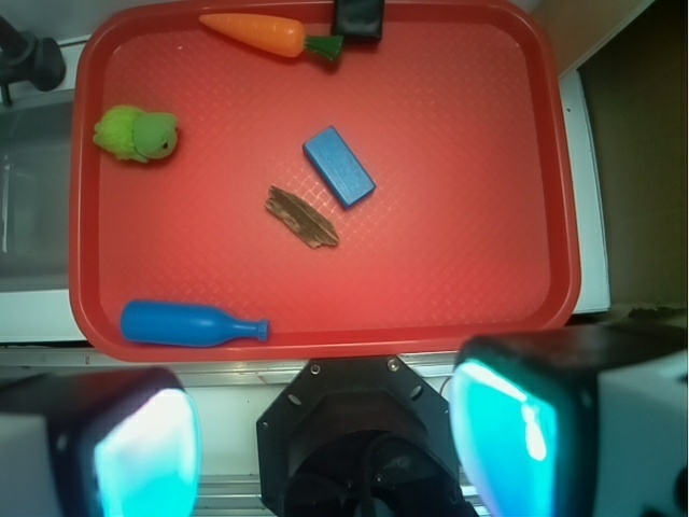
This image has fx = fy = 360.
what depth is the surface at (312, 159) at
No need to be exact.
28 cm
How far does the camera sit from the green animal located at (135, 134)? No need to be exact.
26 cm
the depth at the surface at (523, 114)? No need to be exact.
29 cm
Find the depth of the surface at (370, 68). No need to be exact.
29 cm
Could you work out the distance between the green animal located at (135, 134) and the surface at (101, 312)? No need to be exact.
14 cm
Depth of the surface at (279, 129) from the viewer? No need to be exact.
29 cm
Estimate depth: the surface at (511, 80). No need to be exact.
29 cm
